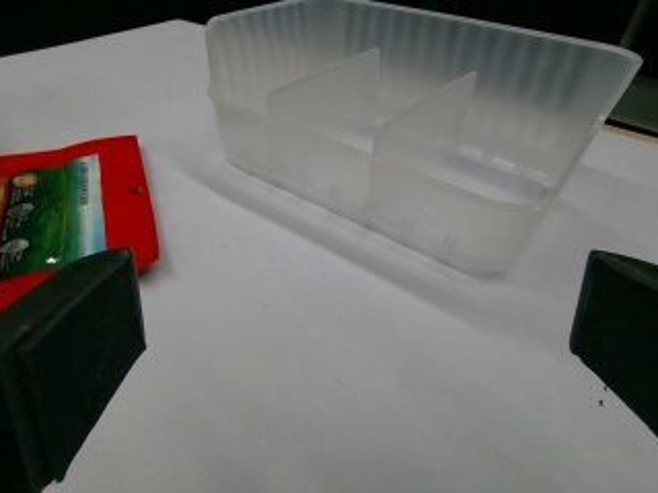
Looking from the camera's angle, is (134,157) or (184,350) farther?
(134,157)

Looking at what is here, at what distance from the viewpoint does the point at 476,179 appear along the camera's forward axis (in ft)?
1.033

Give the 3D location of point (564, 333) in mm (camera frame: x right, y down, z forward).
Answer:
(111, 41, 213)

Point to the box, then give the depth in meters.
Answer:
[416, 124], 0.267 meters

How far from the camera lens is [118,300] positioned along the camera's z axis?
7.7cm

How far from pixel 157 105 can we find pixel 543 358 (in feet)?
1.193

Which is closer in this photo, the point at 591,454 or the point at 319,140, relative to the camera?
the point at 591,454

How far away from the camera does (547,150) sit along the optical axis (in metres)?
0.304

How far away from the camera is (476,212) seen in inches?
8.46

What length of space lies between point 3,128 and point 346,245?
0.304 metres

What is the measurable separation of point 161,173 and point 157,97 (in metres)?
0.142

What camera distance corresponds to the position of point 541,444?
171 millimetres

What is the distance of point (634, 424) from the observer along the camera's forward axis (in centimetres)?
17.9

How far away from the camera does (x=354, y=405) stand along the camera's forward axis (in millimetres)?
180

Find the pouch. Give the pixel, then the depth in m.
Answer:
(5, 224), 0.254 m

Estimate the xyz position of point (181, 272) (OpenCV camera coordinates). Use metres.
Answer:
(-0.078, 0.014, 0.234)

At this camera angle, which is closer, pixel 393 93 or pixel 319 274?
pixel 319 274

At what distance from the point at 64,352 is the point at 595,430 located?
19.1 cm

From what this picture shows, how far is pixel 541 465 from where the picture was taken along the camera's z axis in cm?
16.5
